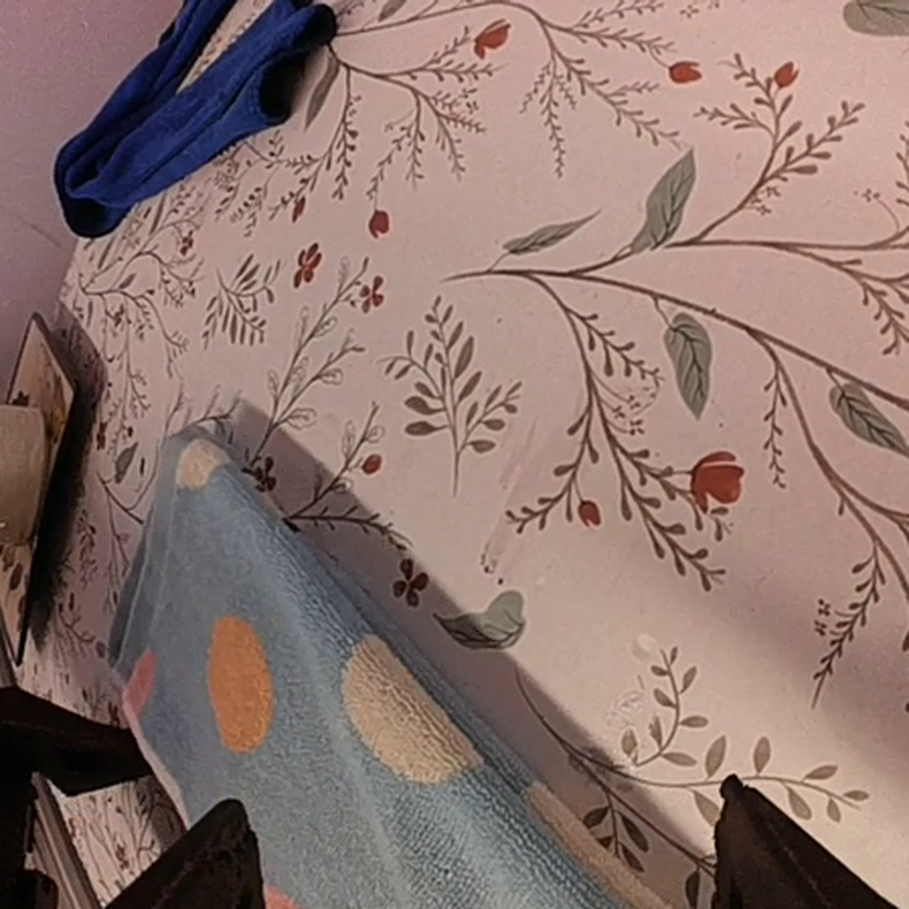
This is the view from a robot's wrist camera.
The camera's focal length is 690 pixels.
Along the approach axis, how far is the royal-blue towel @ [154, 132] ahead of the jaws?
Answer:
Still 348 mm.
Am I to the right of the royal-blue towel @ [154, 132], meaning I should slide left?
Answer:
yes
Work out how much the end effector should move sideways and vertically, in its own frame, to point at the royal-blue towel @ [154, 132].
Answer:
The gripper should go 198 mm to the left and 129 mm up.
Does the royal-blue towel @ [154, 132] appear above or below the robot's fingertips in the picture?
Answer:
The royal-blue towel @ [154, 132] appears above the robot's fingertips in the picture.
